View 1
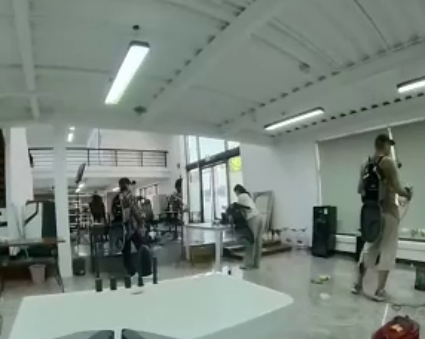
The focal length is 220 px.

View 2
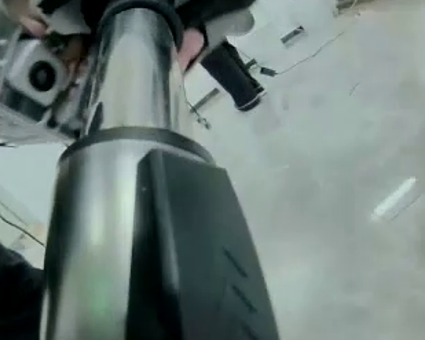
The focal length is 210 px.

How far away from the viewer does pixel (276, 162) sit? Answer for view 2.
roughly 87 cm
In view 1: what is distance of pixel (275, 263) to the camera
roughly 427 cm
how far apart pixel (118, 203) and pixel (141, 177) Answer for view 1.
roughly 170 cm
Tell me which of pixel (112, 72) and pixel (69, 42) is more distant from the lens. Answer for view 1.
pixel (112, 72)
